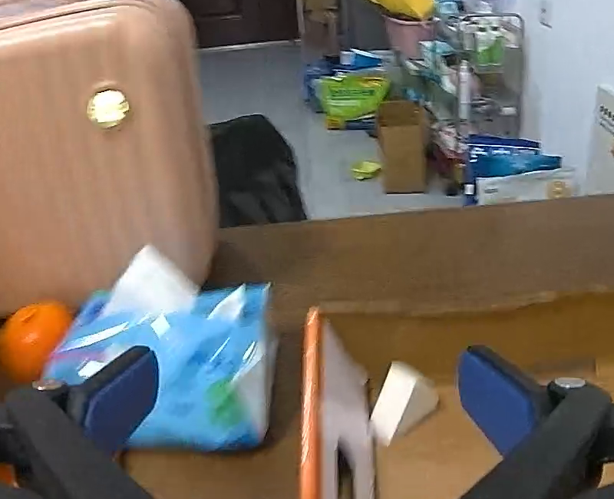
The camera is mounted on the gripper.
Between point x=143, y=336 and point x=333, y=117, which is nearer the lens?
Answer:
point x=143, y=336
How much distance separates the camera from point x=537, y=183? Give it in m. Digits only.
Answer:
1.61
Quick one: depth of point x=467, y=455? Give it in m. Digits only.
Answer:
0.32
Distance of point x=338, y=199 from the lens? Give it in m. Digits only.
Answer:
2.22
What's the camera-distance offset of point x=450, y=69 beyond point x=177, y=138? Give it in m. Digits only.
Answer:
1.64
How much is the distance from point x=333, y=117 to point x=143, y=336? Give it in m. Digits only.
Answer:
2.48
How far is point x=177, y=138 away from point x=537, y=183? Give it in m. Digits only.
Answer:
1.46
